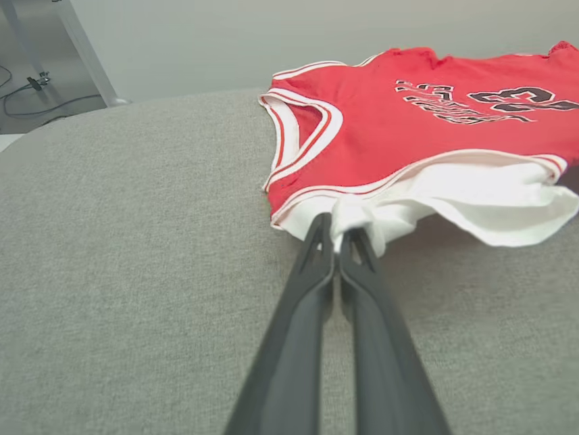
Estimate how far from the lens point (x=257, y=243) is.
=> ~239 mm.
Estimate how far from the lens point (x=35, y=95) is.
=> ~1288 mm.
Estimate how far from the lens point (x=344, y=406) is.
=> ~173 mm.
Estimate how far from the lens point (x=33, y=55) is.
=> ~1325 mm.
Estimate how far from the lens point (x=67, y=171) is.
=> ~330 mm.
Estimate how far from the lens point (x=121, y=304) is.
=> ~225 mm.
